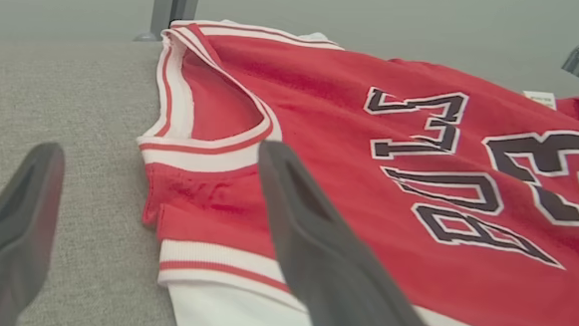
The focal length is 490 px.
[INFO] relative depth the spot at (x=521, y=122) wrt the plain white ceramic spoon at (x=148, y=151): Plain white ceramic spoon not visible
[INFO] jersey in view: Yep
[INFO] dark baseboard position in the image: No dark baseboard in view
